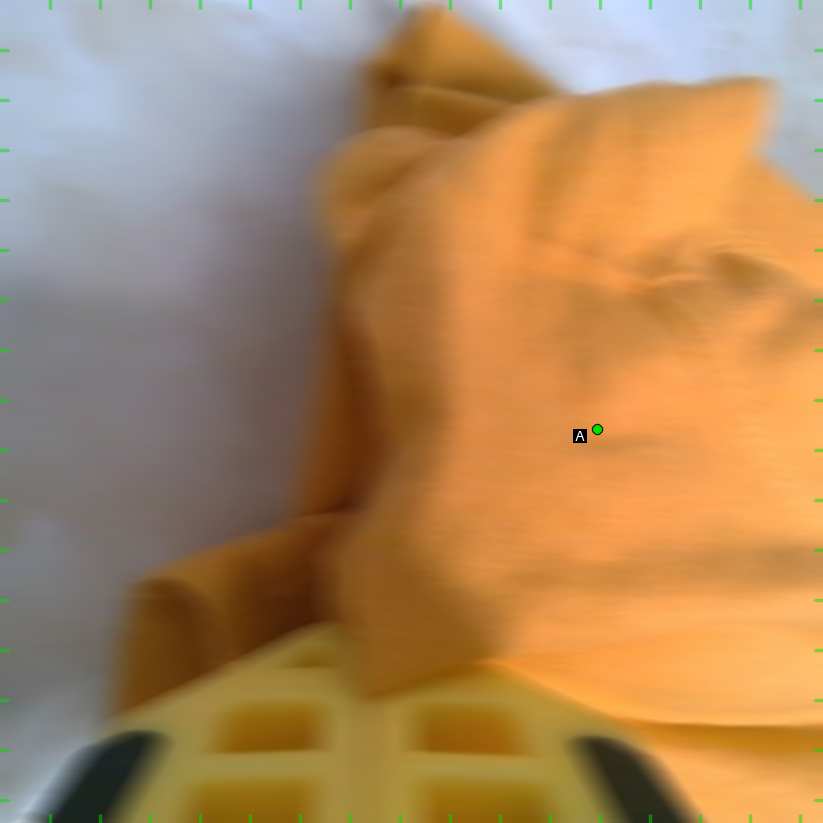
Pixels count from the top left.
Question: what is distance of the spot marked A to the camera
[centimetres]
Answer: 8.9 cm.

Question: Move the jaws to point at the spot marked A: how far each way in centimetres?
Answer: Right 3.0 cm / up 3.1 cm.

